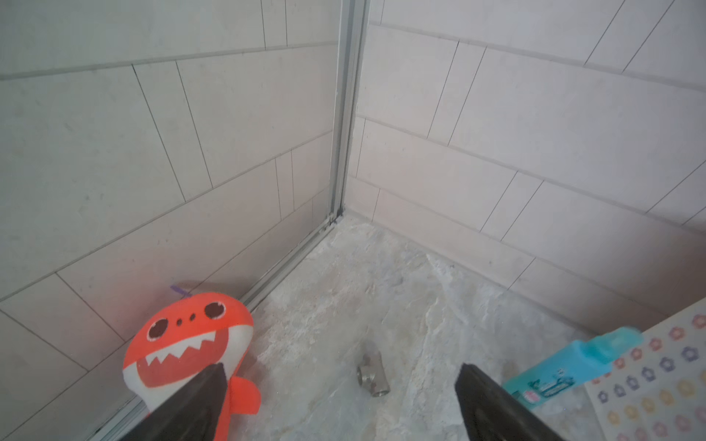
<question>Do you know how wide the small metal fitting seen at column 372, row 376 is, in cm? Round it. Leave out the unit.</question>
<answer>4</answer>
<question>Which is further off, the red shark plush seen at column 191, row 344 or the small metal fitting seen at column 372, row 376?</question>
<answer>small metal fitting</answer>
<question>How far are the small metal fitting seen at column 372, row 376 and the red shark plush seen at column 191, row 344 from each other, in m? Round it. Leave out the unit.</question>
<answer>0.21</answer>
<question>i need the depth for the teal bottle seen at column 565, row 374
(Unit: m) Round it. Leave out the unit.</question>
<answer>0.26</answer>
